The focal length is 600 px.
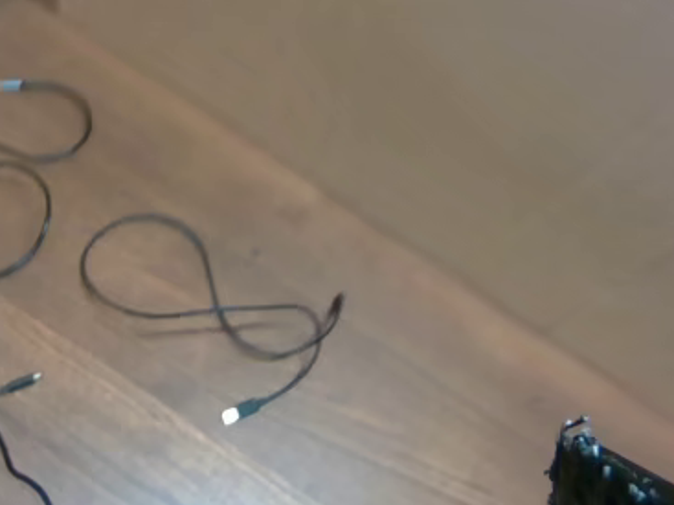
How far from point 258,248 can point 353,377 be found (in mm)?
192

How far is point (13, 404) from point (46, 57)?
0.462m

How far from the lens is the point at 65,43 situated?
2.527 feet

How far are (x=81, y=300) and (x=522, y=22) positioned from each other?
1.718ft

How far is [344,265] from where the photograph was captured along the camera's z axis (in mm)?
778

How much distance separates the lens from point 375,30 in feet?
2.153

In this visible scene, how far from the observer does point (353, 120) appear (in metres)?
0.742

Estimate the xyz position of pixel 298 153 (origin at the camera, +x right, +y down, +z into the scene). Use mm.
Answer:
(-54, -134, 809)

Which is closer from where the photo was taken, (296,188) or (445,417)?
(445,417)

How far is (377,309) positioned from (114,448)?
358mm

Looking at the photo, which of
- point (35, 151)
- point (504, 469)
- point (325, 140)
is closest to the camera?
point (35, 151)

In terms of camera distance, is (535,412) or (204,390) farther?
(535,412)

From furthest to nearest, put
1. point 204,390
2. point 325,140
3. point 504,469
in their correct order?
point 325,140 → point 504,469 → point 204,390

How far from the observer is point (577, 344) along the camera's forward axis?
2.795ft

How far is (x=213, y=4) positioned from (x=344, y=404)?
0.495 meters

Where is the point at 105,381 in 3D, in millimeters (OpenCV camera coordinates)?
(-231, 128, 572)

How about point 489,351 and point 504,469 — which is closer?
point 504,469

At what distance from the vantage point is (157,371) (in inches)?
23.64

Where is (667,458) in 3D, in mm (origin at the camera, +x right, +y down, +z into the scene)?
(439, 276, 845)

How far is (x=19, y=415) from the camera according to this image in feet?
1.714

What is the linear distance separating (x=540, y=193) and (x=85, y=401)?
0.546m

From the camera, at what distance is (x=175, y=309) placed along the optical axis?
64.5 cm

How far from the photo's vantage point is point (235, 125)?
81.6cm
